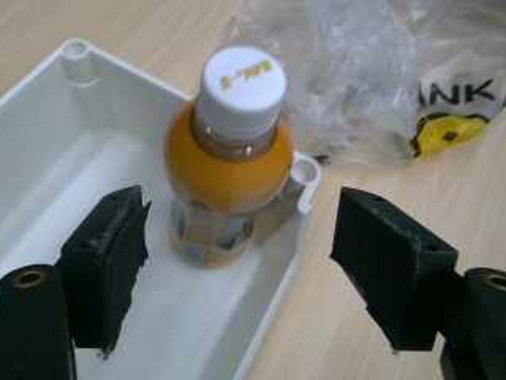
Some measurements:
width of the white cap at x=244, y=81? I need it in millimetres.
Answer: 28 mm
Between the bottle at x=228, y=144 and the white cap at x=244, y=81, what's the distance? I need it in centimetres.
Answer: 2.4 cm
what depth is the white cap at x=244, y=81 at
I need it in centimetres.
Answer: 11.6 cm
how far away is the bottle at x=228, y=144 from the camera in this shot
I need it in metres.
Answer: 0.128 m
